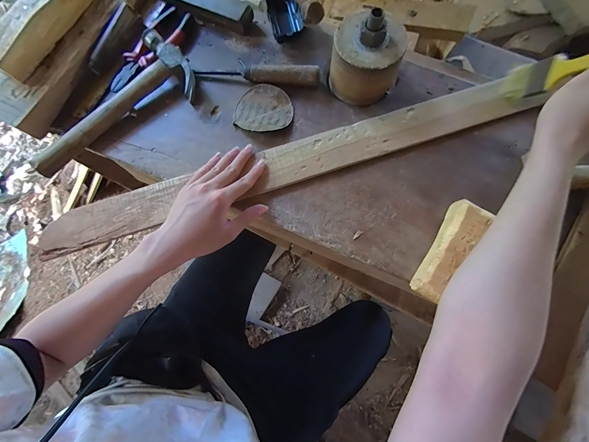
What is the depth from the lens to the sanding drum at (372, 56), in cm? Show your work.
Edge pixels: (366, 9), (366, 106)
Physical span across the view ≈ 14.0 cm
Span in the image = 106 - 9 = 97 px
Focal length ≈ 260 px
Distance from the camera = focal length × physical span / span in the image = 260 × 14.0 / 97 = 37.5 cm
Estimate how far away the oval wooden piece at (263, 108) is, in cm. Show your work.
Edge pixels: (234, 111), (293, 111)
Physical span across the view ≈ 9.5 cm
Span in the image = 293 - 234 = 59 px
Distance from the camera = focal length × physical span / span in the image = 260 × 9.5 / 59 = 41.9 cm
